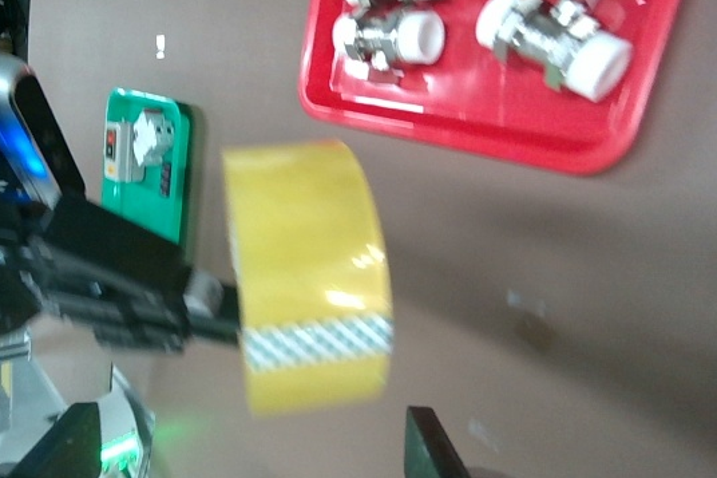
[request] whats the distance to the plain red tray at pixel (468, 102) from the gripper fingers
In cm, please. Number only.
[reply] 36.8
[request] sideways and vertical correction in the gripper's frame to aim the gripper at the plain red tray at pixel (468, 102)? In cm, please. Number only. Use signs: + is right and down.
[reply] 16.6, -13.5
